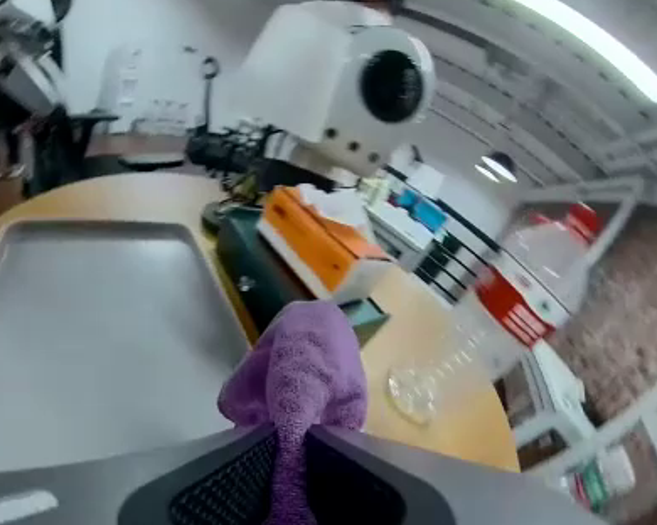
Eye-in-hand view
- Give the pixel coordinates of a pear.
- I don't see any pear in this image.
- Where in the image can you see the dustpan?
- I can't tell, because I don't see any dustpan.
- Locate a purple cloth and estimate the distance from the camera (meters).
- (295,371), 0.10 meters
